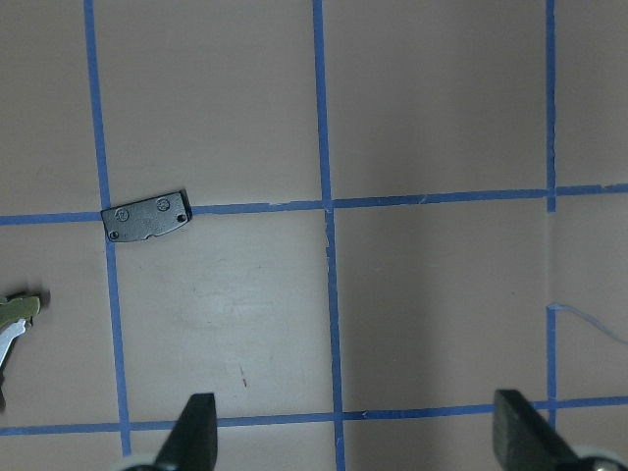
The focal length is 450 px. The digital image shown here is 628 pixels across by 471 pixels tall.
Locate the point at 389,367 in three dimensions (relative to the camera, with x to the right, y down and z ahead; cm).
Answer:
(8.1, 14.5, 50.9)

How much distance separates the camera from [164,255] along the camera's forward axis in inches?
19.60

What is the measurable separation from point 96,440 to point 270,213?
325 mm

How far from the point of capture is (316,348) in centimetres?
50.7

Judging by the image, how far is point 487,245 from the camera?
498mm

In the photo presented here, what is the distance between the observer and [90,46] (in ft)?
1.57

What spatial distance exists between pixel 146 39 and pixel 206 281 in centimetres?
26.3

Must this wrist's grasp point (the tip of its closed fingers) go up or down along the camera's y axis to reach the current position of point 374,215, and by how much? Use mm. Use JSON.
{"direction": "up", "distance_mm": 81}

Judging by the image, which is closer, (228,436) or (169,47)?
(169,47)

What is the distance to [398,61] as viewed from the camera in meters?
0.48

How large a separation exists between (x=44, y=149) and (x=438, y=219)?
43.0 cm

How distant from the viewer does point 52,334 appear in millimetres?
504

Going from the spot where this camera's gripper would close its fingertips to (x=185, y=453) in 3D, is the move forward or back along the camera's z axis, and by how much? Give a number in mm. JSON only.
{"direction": "back", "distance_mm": 47}

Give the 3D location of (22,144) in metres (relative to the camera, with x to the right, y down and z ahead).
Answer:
(-0.316, -0.099, 0.486)

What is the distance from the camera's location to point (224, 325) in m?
0.51

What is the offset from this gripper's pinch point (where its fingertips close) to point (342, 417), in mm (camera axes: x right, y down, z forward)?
(17, 146, 353)

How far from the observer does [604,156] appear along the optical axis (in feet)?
1.61

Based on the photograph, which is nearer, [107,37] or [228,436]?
[107,37]

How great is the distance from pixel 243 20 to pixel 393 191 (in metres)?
0.24

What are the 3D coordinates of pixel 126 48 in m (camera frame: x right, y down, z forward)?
(-0.200, -0.199, 0.478)

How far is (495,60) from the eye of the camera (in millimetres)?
481

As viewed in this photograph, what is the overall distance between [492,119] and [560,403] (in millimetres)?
327

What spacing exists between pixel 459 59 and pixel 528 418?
43.9 cm

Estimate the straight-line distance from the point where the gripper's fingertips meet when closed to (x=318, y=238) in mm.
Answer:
341
